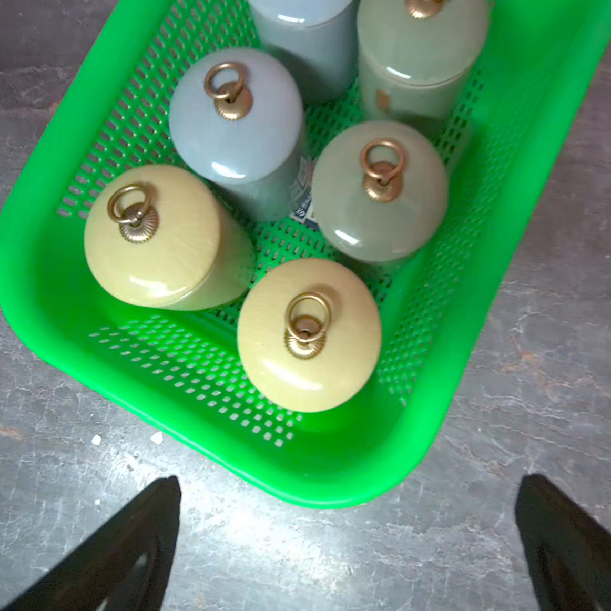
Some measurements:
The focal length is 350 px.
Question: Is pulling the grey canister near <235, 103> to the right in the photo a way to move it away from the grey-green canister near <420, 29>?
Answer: no

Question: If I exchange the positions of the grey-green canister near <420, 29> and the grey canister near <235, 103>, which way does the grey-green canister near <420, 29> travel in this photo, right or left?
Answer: left

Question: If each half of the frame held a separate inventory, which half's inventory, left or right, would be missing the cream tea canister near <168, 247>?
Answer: right

